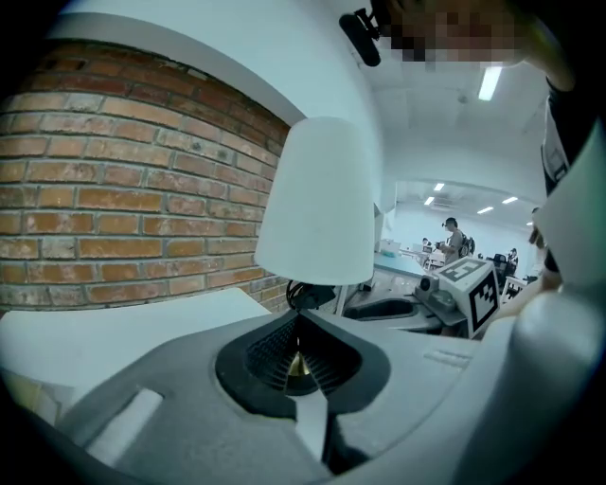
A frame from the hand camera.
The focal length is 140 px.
Estimate depth: the surface at (x=269, y=133). Tell me briefly.
Answer:
I'd say 0.49 meters.
Work out whether the surface at (x=410, y=236) or the surface at (x=185, y=207) is the more distant one. Tell me briefly.
Answer:
Looks like the surface at (x=410, y=236).
what is distance of the surface at (x=411, y=145) to the camera
Tell me briefly.
Answer:
About 1.93 meters from the camera.
